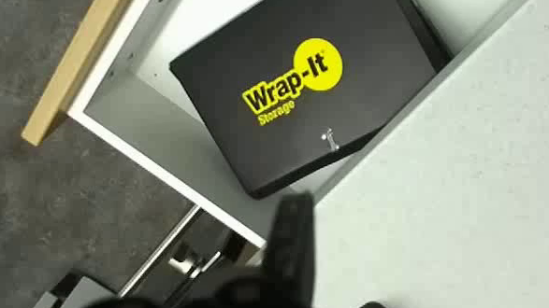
Depth comparison of the point at column 484, row 108 and the point at column 141, row 35: the farther is the point at column 141, row 35.
Measured in 3D, the distance from the point at column 24, row 208 to the point at column 396, row 148 is 1619 millimetres.
The distance between the lens and the point at column 293, row 8 is 644 millimetres.
Going straight from the point at column 141, row 35 to the point at column 484, row 108 covers 350 millimetres.
